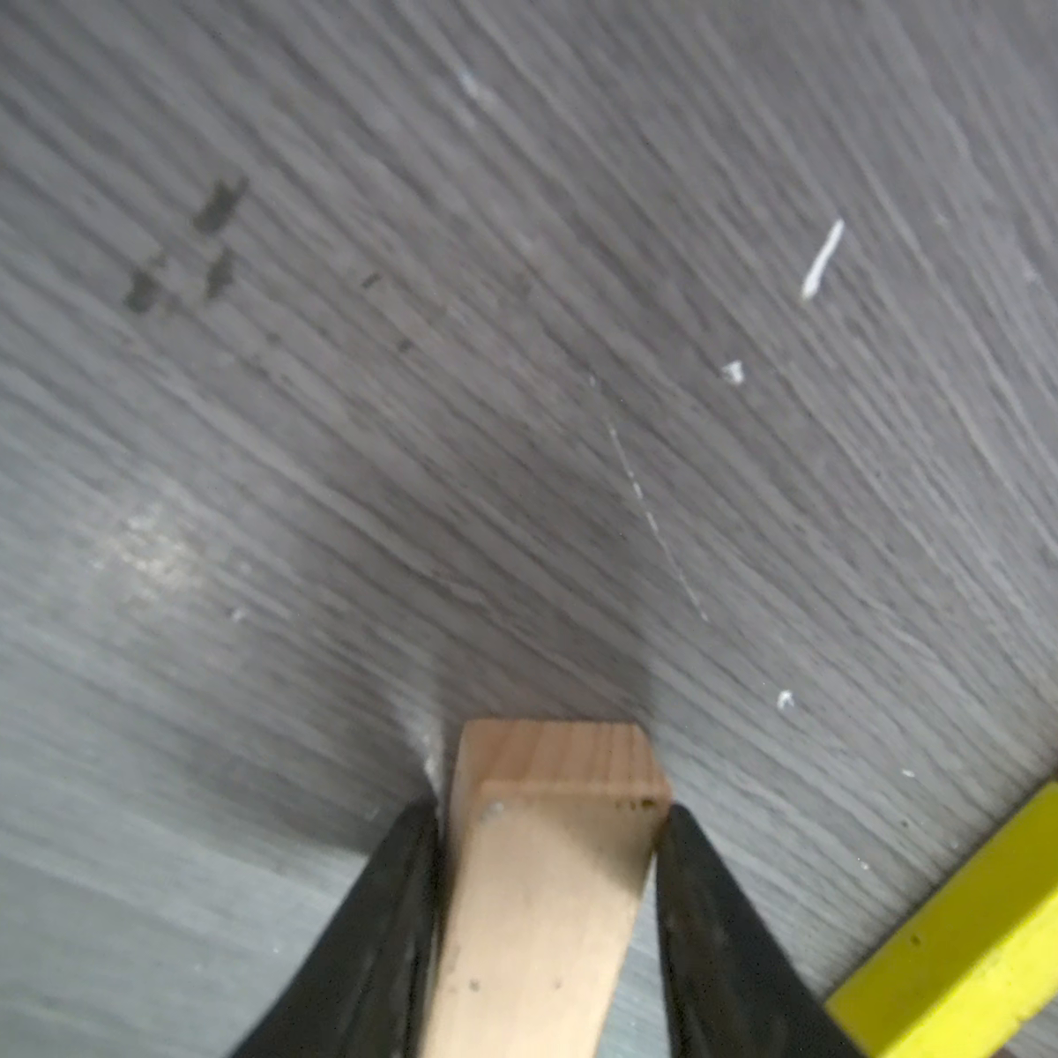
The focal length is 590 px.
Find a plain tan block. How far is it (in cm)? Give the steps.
Position in the image: (544, 926)
Opposite edges: (443, 877), (638, 909)
Apparent size = sqrt((638 - 443)^2 + (909 - 877)^2) = 198 px
Real size ≈ 2.9 cm
Depth = focal length * real size / apparent size = 590 * 2.9 / 198 = 8.6 cm
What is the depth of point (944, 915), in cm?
12.5
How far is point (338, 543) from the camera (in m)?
0.078
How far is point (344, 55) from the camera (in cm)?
6.3
